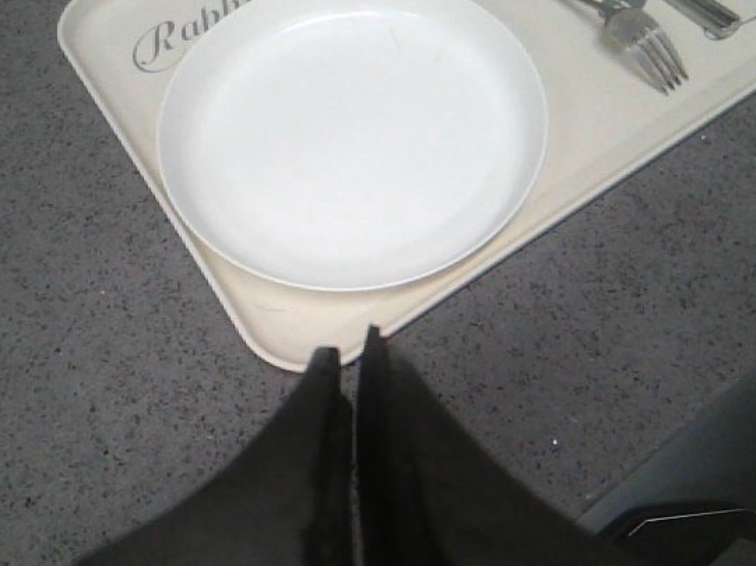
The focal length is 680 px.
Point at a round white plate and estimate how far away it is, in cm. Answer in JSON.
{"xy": [352, 126], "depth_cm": 33.9}
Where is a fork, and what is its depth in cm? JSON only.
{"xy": [632, 28], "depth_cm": 34.4}
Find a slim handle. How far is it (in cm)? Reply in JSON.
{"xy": [706, 11], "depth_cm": 35.7}
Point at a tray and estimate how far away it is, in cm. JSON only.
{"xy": [129, 28], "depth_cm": 38.4}
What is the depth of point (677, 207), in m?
0.308
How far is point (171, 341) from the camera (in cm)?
29.6
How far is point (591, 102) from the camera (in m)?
0.338
